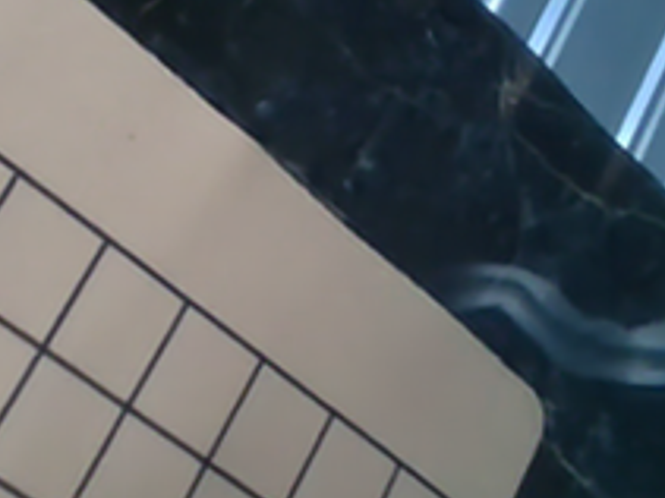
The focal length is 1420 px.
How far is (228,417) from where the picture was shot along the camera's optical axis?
0.29 metres

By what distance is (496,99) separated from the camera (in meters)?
0.33

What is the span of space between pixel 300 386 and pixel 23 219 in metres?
0.07

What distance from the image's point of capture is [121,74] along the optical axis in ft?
0.87

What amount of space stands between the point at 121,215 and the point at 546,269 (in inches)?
4.71

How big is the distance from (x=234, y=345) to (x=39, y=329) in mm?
45

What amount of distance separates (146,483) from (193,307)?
1.37 inches

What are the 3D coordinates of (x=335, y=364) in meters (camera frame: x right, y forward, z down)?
(0.001, 0.304, 0.024)

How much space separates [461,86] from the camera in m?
0.32

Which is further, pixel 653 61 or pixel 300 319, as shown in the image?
pixel 653 61

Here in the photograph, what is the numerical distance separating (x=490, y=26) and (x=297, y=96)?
2.30 inches

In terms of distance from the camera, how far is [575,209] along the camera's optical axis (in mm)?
349

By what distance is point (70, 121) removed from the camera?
25.8cm

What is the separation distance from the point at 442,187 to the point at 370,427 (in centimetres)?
5.5

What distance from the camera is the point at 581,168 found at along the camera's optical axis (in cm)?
35.0

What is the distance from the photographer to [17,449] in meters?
0.26

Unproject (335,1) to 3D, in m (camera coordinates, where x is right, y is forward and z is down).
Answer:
(0.001, 0.297, -0.052)

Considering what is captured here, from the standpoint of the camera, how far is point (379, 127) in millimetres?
307

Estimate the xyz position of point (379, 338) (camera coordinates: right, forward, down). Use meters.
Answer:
(0.010, 0.311, 0.019)
